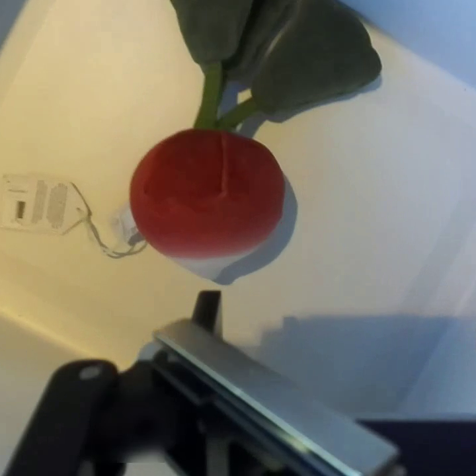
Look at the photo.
<question>Would you mind estimating how wide the paper tag near x=43, y=205 is? Measure in centimetres. Just the number.</question>
<answer>3</answer>
<question>longest dimension the paper tag near x=43, y=205
Measure in centimetres. Just the number.</question>
<answer>5</answer>
